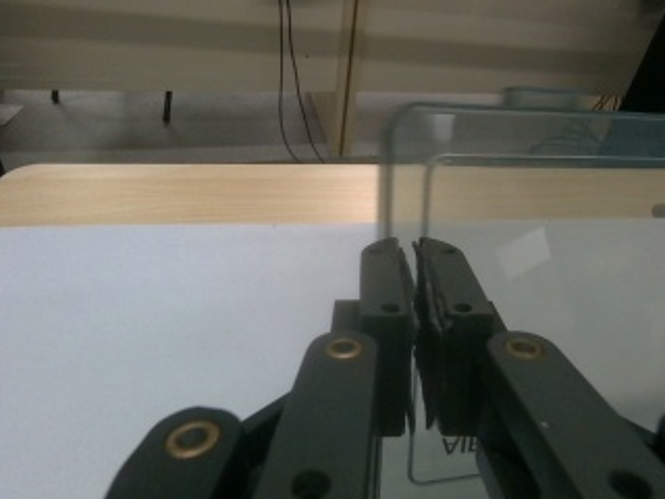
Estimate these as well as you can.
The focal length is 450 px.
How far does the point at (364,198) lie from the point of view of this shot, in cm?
approx. 36.0 cm

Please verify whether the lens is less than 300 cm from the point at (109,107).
yep

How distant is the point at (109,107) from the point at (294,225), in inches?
approx. 63.2 in

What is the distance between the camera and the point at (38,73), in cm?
approx. 121.5 cm

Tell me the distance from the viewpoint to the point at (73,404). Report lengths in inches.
approx. 8.0 in

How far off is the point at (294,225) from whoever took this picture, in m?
approx. 0.297 m

